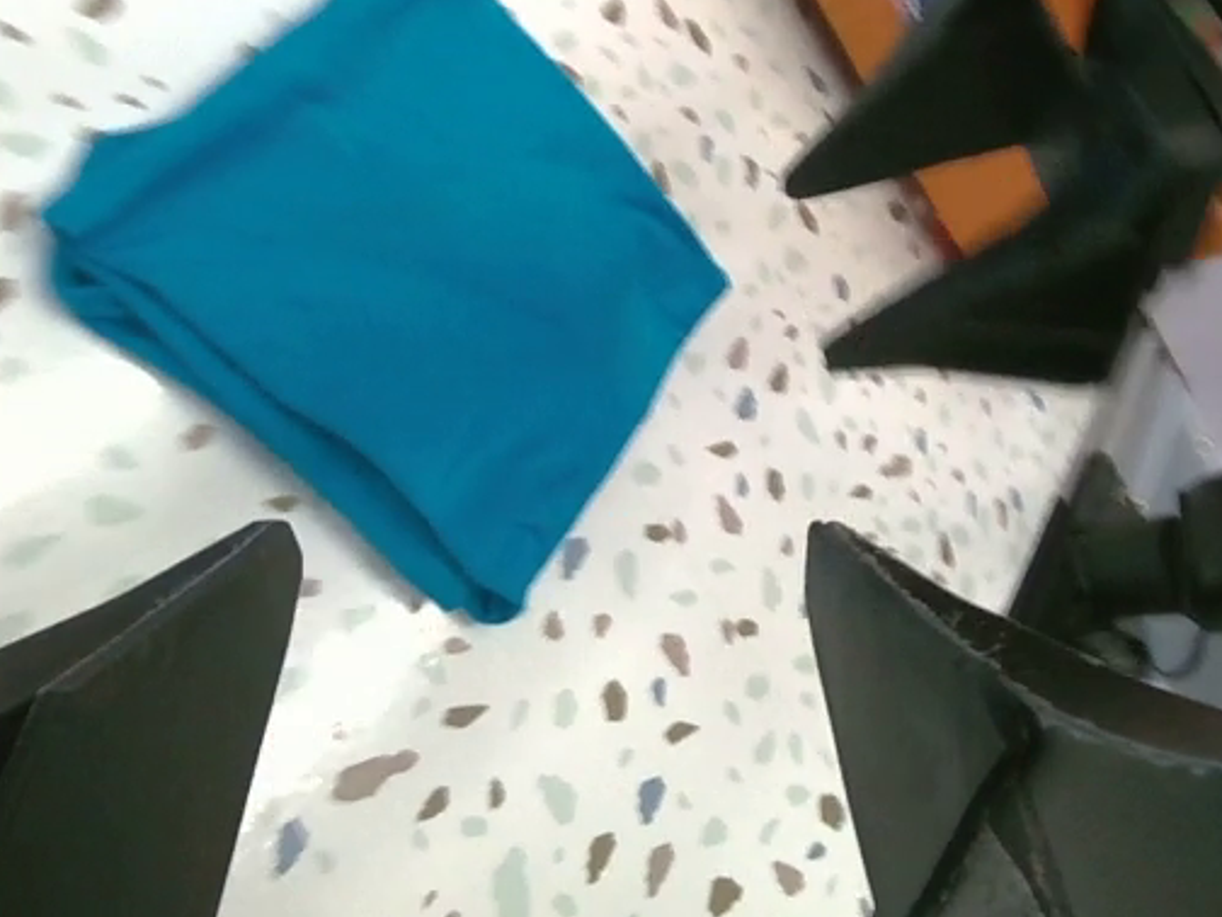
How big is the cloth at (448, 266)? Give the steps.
Physical size ≈ 20.6 cm
Endpoints: (220, 85), (639, 418)
Size in pixels = √((639 − 220)² + (418 − 85)²) = 535 px
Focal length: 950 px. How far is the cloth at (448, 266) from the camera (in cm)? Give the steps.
Distance from the camera = focal length × physical size ÷ size in pixels = 950 × 20.6 ÷ 535 = 36.6 cm
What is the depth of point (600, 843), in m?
0.365
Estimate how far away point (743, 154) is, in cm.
52.6
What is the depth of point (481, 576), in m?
0.336
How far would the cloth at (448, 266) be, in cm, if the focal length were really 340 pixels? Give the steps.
Distance from the camera = focal length × physical size ÷ size in pixels = 340 × 20.6 ÷ 535 = 13.1 cm
